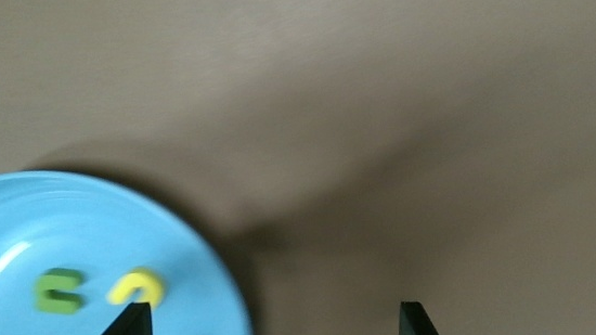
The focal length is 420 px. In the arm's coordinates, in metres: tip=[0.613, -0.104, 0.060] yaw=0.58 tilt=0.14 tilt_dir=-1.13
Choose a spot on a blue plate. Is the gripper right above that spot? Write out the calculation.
Blue plate: pixel (34, 222)
Going straight down, the gripper lands at: (286, 238)
Error right in the image ≈ -0.134 m
Error up in the image ≈ 0.013 m
Image right, in the arm's axes = (cos(yaw), sin(yaw)) = (cos(0.58), sin(0.58)) = (0.836, 0.548)
Image up, in the arm's axes = (-sin(yaw), cos(yaw)) = (-0.548, 0.836)
Move = error right × image right + error up × image up = -0.134 × (0.836, 0.548) + 0.013 × (-0.548, 0.836) = (-0.119, -0.063) m
Goal = tip + move = (0.613, -0.104) + (-0.119, -0.063) = (0.494, -0.167) m
Length of the move = √((-0.119)² + (-0.063)²) = 0.135 m
Lined up (within 0.02 m)? 0.135 ≥ 0.02, so no
